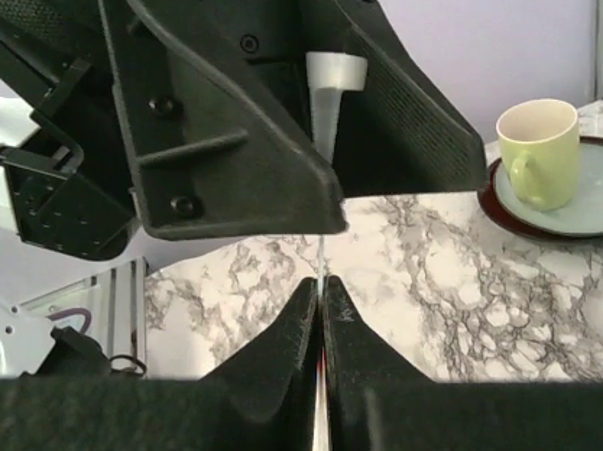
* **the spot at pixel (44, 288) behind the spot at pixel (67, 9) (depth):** 58.7 centimetres
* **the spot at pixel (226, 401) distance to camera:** 3.7 centimetres
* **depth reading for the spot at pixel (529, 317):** 53.7 centimetres
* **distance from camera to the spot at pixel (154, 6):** 13.6 centimetres
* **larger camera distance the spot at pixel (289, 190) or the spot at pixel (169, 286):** The spot at pixel (169, 286)
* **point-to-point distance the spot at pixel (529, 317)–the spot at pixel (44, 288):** 64.2 centimetres
